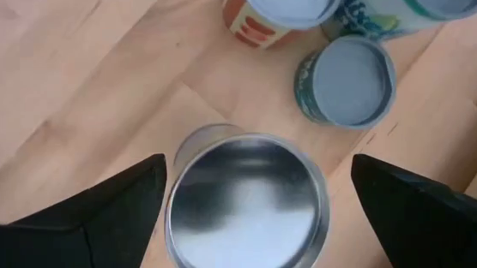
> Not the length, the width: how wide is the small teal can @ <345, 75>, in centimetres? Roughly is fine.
Something like 7 cm.
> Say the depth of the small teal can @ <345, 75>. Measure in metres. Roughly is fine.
0.19 m from the camera.
